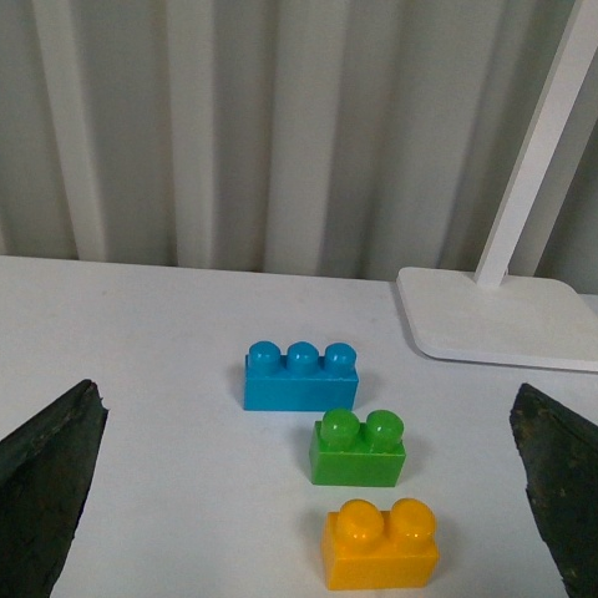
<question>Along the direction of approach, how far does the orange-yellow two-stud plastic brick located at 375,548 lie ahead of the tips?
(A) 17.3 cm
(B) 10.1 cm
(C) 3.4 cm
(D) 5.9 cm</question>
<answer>B</answer>
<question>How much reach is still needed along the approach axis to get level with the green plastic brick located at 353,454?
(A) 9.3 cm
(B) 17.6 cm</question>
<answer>B</answer>
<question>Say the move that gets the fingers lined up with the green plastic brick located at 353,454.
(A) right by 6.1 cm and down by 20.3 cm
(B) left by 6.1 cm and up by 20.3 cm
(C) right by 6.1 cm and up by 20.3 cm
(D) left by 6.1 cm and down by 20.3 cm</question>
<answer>A</answer>
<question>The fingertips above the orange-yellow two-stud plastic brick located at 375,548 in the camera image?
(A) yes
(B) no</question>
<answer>A</answer>
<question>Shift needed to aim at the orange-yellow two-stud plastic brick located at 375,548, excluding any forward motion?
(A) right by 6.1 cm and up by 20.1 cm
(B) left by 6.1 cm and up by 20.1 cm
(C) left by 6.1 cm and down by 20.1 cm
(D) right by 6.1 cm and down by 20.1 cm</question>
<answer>D</answer>
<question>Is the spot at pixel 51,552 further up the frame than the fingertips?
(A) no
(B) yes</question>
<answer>A</answer>
